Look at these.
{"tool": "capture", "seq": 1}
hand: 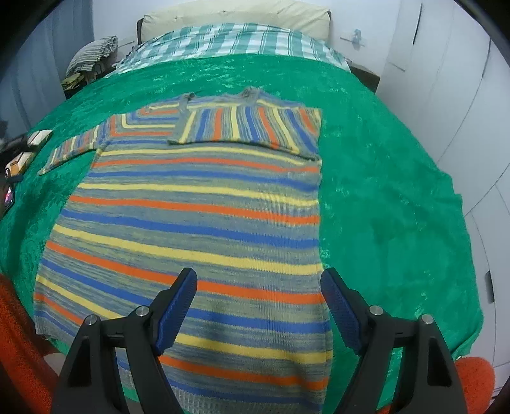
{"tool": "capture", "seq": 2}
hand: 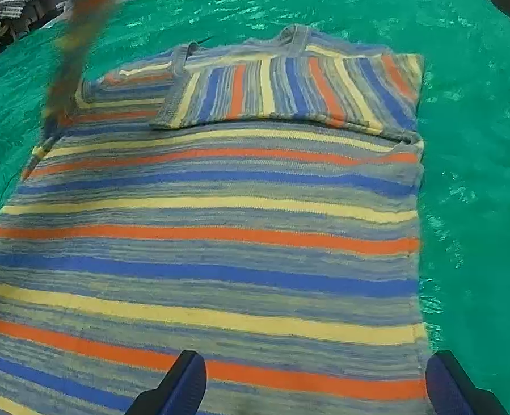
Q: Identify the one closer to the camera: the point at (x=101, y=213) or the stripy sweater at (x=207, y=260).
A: the stripy sweater at (x=207, y=260)
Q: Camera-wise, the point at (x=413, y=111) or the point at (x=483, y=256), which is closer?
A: the point at (x=483, y=256)
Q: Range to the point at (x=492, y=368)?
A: about 5.1 inches
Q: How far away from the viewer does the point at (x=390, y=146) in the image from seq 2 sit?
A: about 9.9 inches
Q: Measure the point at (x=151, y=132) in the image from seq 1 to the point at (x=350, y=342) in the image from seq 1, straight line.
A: about 15.7 inches
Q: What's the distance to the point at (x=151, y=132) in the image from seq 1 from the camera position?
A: about 11.8 inches
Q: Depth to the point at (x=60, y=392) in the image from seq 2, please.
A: about 6.2 inches
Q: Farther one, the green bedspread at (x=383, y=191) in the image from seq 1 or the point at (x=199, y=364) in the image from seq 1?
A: the green bedspread at (x=383, y=191) in the image from seq 1
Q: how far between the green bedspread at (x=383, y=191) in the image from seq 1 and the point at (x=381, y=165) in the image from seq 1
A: about 2.5 inches
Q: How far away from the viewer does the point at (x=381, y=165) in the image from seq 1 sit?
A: about 10.6 inches
